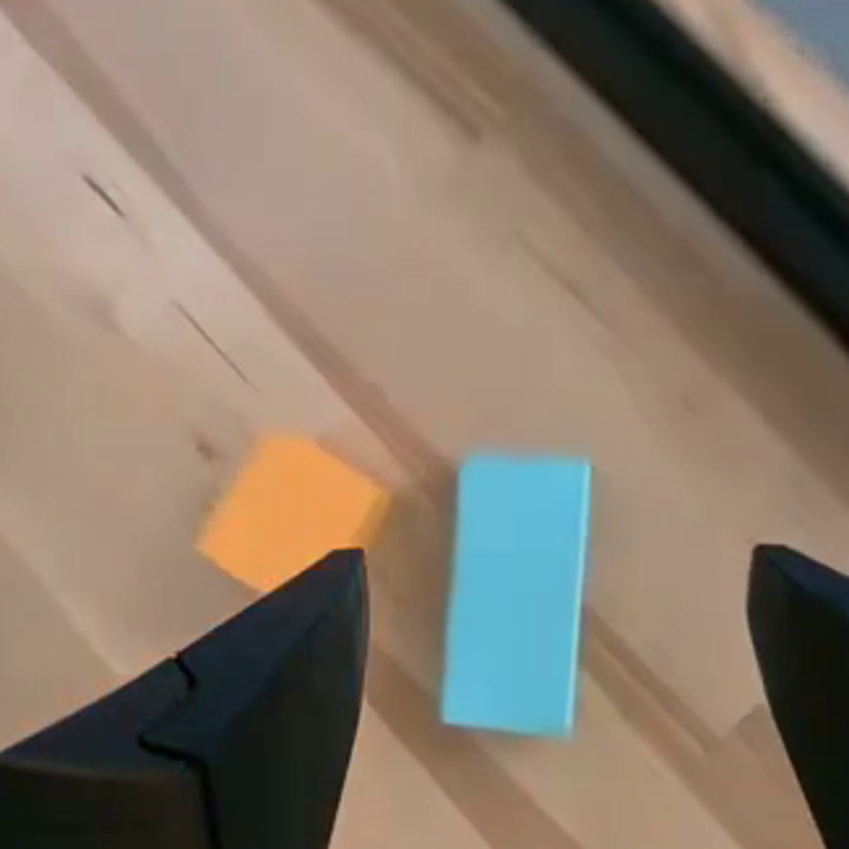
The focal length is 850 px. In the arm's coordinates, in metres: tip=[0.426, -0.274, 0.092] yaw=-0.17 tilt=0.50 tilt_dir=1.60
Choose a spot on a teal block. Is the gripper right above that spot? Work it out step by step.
Teal block: pixel (514, 595)
Going straight down, the gripper lands at: (572, 567)
Error right in the image ≈ -0.013 m
Error up in the image ≈ -0.006 m
Image right, in the arm's axes = (cos(yaw), sin(yaw)) = (cos(-0.17), sin(-0.17)) = (0.986, -0.169)
Image up, in the arm's axes = (-sin(yaw), cos(yaw)) = (0.169, 0.986)
Move = error right × image right + error up × image up = -0.013 × (0.986, -0.169) + (-0.006) × (0.169, 0.986) = (-0.014, -0.004) m
Target = tip + move = (0.426, -0.274) + (-0.014, -0.004) = (0.412, -0.278) m
Length of the move = √((-0.014)² + (-0.004)²) = 0.015 m
Lined up (within 0.02 m)? 0.015 < 0.02, so yes
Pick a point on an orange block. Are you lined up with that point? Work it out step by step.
Orange block: pixel (298, 509)
Going straight down, the gripper lands at: (572, 567)
Error right in the image ≈ -0.058 m
Error up in the image ≈ 0.012 m
Image right, in the arm's axes = (cos(yaw), sin(yaw)) = (cos(-0.17), sin(-0.17)) = (0.986, -0.169)
Image up, in the arm's axes = (-sin(yaw), cos(yaw)) = (0.169, 0.986)
Move = error right × image right + error up × image up = -0.058 × (0.986, -0.169) + 0.012 × (0.169, 0.986) = (-0.055, 0.022) m
Target = tip + move = (0.426, -0.274) + (-0.055, 0.022) = (0.371, -0.252) m
Length of the move = √((-0.055)² + 0.022²) = 0.059 m
Lined up (within 0.02 m)? 0.059 ≥ 0.02, so no
